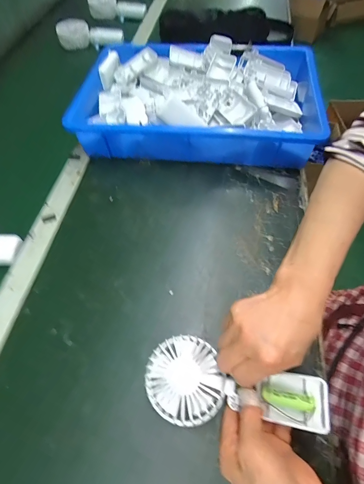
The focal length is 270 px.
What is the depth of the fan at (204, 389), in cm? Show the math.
Opposite edges: (144, 380), (327, 389)
Physical size ≈ 19.1 cm
Size in the image = √((327 - 144)² + (389 - 380)²) = 183 px
Distance = focal length × physical size / size in the image = 270 × 19.1 / 183 = 28.2 cm
